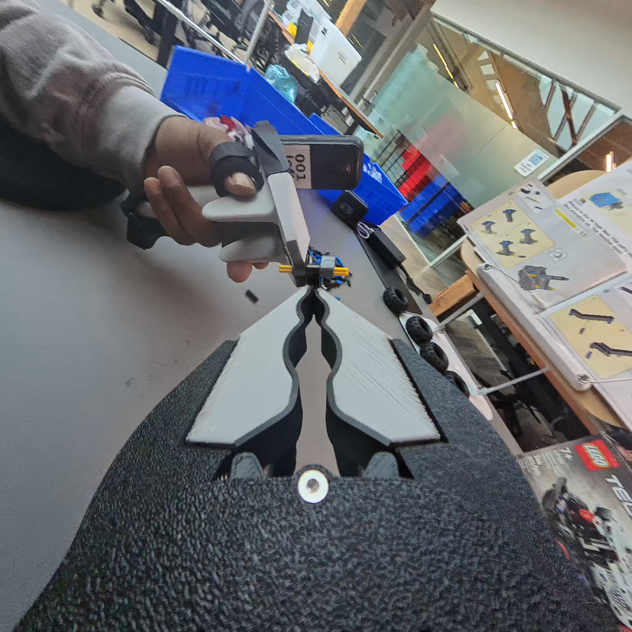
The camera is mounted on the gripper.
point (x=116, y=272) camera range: 0.22 m
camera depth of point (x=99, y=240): 0.22 m
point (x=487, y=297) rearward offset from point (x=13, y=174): 1.43 m
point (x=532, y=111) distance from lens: 3.58 m
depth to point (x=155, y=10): 2.29 m
